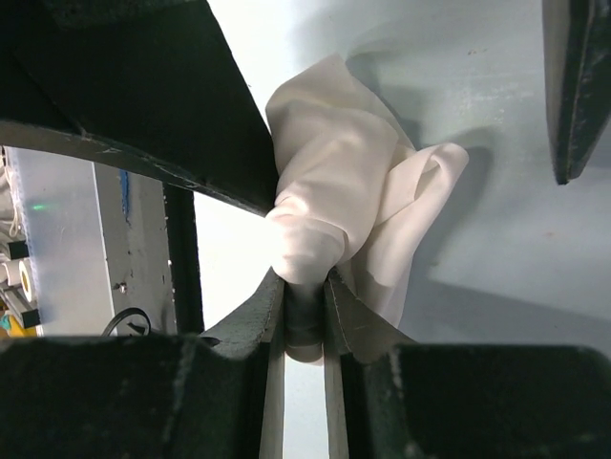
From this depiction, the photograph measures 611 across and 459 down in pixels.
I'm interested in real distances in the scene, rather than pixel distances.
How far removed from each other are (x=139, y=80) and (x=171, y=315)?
219 millimetres

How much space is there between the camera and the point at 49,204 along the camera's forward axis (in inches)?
18.34

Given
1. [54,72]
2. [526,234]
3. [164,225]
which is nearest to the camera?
[54,72]

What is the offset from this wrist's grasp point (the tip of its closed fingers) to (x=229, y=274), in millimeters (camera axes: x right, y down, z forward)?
(-45, 8, 66)

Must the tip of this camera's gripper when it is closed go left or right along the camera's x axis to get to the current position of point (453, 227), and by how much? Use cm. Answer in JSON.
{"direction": "right", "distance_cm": 4.8}

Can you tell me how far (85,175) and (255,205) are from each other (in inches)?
11.89

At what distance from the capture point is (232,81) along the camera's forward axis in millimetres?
116

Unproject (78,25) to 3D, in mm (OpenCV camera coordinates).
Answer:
(-48, -43, 76)

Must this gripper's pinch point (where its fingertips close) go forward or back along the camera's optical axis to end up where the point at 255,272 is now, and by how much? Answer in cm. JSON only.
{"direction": "forward", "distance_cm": 4.9}

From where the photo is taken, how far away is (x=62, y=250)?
0.454 meters

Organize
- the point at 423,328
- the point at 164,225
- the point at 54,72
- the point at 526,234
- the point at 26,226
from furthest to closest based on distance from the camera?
1. the point at 26,226
2. the point at 164,225
3. the point at 423,328
4. the point at 526,234
5. the point at 54,72

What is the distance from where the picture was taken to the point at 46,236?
19.91 inches

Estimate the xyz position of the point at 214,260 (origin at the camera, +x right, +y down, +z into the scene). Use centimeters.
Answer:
(-5.8, 1.7, 22.5)

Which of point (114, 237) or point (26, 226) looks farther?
point (26, 226)

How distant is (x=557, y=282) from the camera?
0.104m

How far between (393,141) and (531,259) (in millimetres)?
54

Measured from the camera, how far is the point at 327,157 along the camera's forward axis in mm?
118

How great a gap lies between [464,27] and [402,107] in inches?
1.14

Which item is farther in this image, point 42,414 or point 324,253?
point 324,253

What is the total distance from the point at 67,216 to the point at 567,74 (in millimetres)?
477

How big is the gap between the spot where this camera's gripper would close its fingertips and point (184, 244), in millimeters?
142

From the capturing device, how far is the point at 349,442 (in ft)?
0.207

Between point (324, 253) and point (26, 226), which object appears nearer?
point (324, 253)

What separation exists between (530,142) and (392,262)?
5.4 centimetres

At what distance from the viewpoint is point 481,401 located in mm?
31

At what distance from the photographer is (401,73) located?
125 millimetres

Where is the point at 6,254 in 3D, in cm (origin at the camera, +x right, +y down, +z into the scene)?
(-50.4, 3.8, 61.2)
